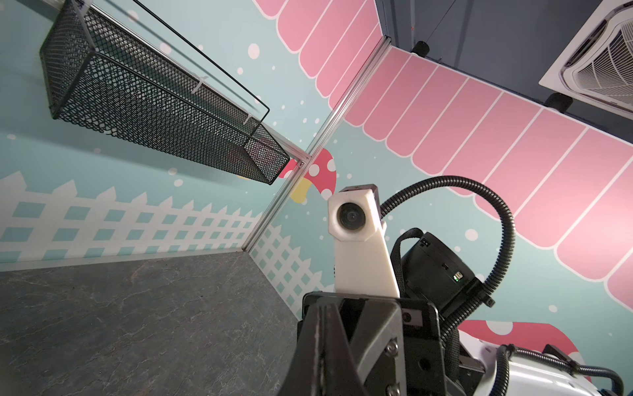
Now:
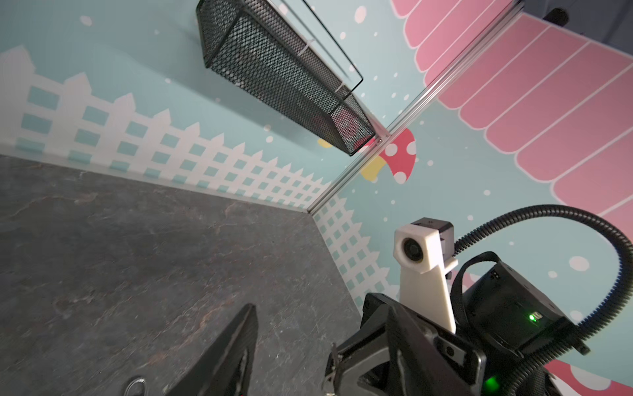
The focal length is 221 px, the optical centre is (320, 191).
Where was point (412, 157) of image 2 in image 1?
[334, 174]
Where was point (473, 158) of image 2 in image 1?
[381, 166]
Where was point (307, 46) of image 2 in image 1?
[200, 83]
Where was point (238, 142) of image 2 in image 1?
[137, 193]
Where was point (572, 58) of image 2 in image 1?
[431, 78]
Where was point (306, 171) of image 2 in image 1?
[231, 207]
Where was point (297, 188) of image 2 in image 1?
[224, 227]
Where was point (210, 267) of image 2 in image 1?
[112, 357]
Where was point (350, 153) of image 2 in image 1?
[269, 182]
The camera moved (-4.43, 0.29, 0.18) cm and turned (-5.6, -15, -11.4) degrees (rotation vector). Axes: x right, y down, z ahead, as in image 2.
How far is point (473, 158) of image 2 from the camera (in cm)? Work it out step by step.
Same point in image 1: (381, 166)
Lens distortion: small
Without the rotation = (381, 166) rotated by (5.6, 15, 11.4) degrees = (458, 160)
Shift in x = 458 - 473 = -15 px
Pixels from centre = 458 - 320 = 138 px
Depth = (focal length · move right - pixels from centre · move ahead) / shift = (221 · (-4.43) - 138 · 0.18) / (-15) = (-979.03 - 24.84) / (-15) = -1003.87 / (-15) = 66.9 cm
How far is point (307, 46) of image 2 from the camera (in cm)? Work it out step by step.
Same point in image 1: (200, 83)
Lens distortion: small, but non-square pixels can throw off triangulation
Depth by eye ≈ 44.9 cm
